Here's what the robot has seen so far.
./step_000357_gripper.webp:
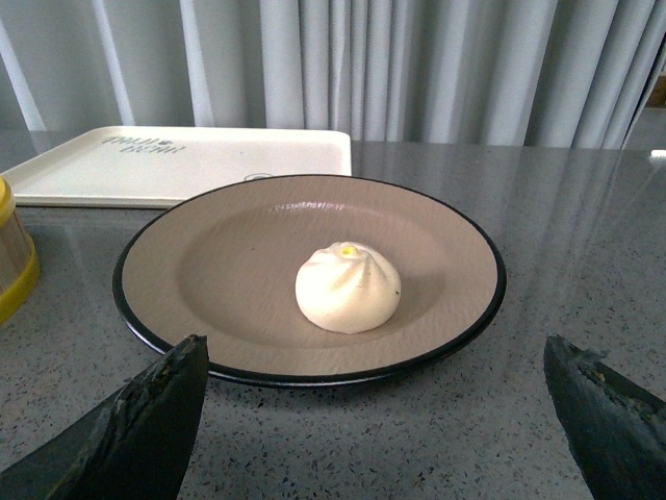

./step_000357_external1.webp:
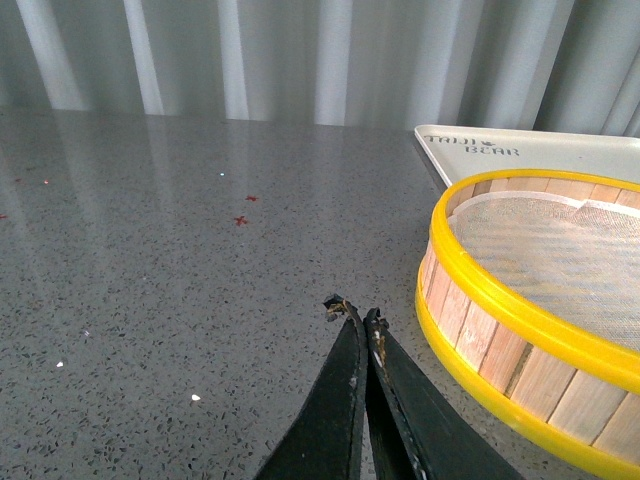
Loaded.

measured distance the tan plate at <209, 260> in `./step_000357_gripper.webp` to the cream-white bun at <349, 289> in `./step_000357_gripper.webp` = 4 inches.
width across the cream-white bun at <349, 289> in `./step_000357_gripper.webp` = 2 inches.
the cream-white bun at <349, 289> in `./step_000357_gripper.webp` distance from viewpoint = 8 inches.
